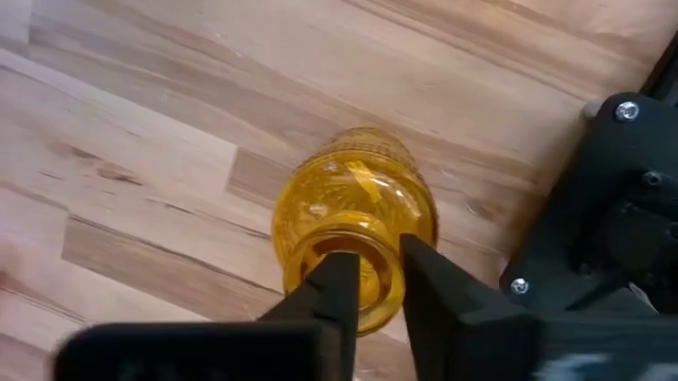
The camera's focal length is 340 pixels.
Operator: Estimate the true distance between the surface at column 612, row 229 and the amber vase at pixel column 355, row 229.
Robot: roughly 13.5 centimeters
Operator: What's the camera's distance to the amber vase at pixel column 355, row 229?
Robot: roughly 9.7 centimeters
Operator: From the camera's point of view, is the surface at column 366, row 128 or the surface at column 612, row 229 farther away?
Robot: the surface at column 366, row 128
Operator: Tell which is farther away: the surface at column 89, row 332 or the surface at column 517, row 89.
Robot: the surface at column 517, row 89
